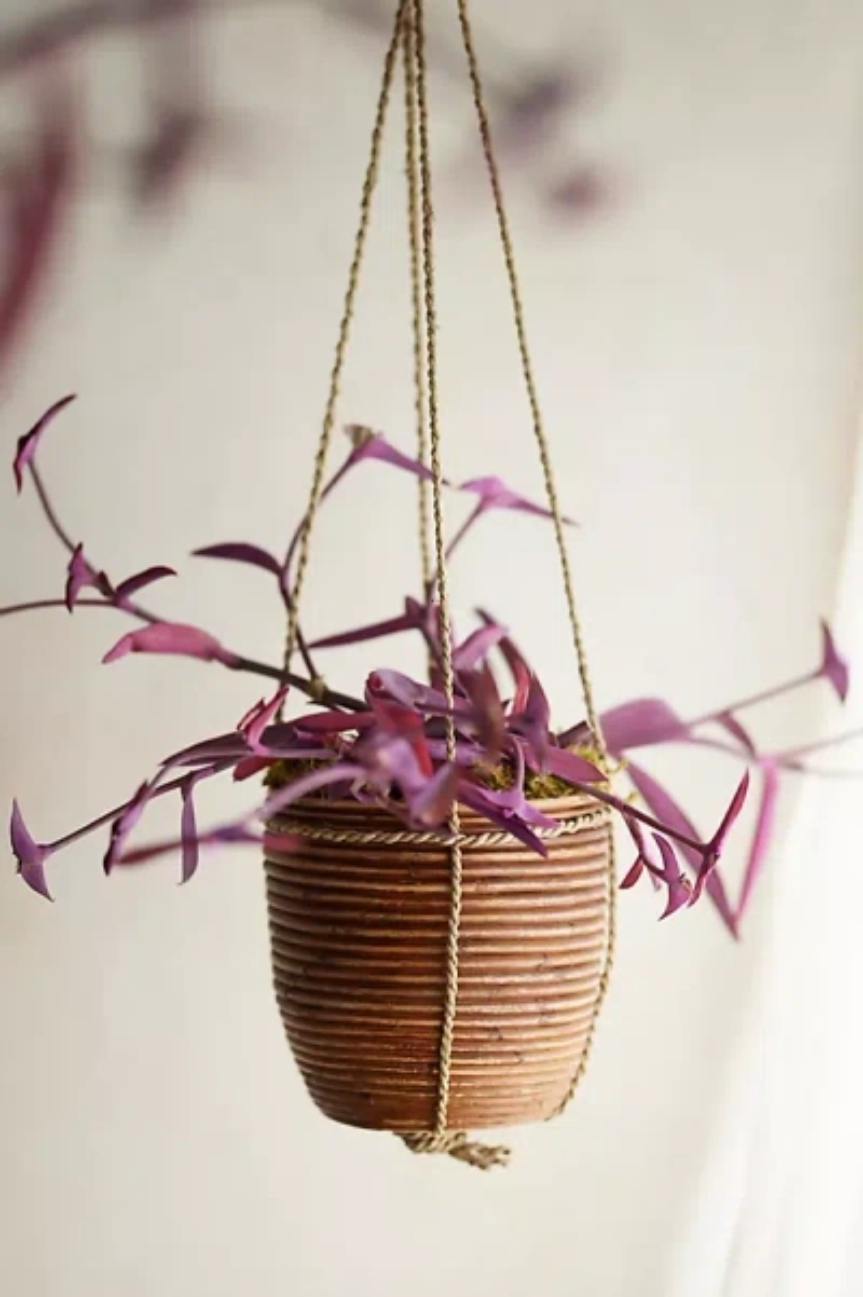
distant one of the spot at (585, 562), the plant stem @ (303, 685) ... The spot at (585, 562).
measured depth of the purple leaf @ (687, 829) ... 1027 mm.
the hanging planter @ (402, 965) to the rope knot @ (458, 1149) straight line ... 95 mm.
measured depth of the hanging planter @ (402, 965) ... 980 mm.
camera range to the rope knot @ (458, 1149) ... 1016 mm.
point-to-point distance the purple leaf @ (687, 829)–the plant stem @ (303, 685) ... 181 mm.
the spot at (568, 255) distance from lens ... 1301 mm.
the spot at (385, 383) depth estimate ... 1297 mm.
